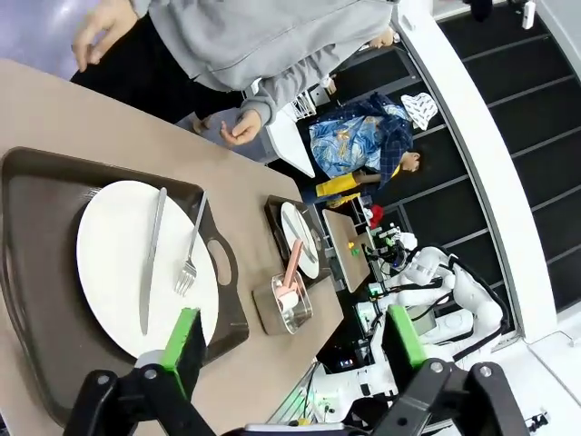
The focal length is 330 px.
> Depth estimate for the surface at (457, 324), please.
It's 395.0 centimetres away.
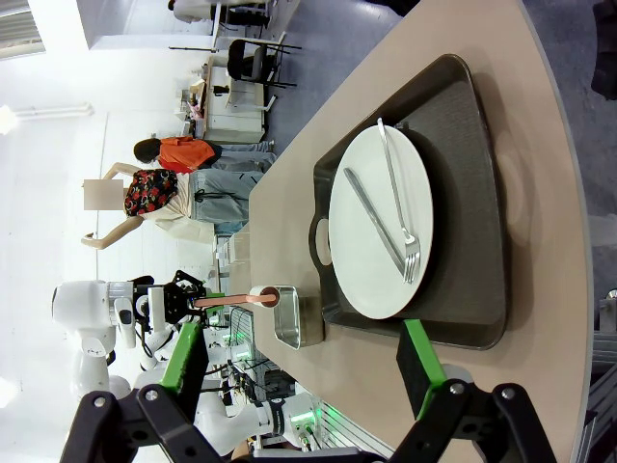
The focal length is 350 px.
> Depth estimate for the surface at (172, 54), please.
It's 400.1 centimetres away.
